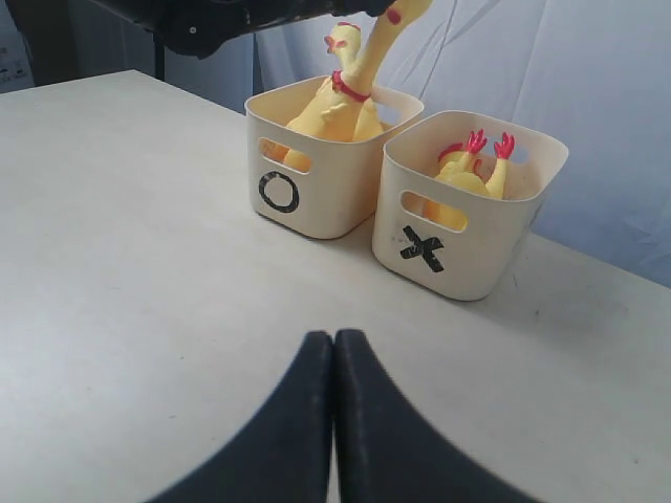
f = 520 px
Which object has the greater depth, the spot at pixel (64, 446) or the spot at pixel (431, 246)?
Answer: The spot at pixel (431, 246).
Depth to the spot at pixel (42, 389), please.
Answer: About 434 mm.
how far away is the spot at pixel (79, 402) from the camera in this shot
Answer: About 427 mm.
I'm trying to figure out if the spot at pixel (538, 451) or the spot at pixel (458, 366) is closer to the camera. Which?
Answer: The spot at pixel (538, 451).
